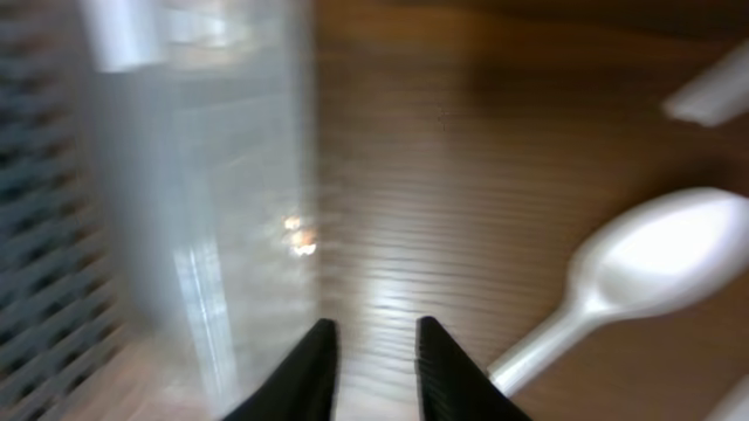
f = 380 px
To nudge the white handle with the gripper, which way should the gripper head, left or right, from the camera's view? Answer: Right.
Is the claim 'the white handle is not on the right side of the photo' correct? Answer: No.
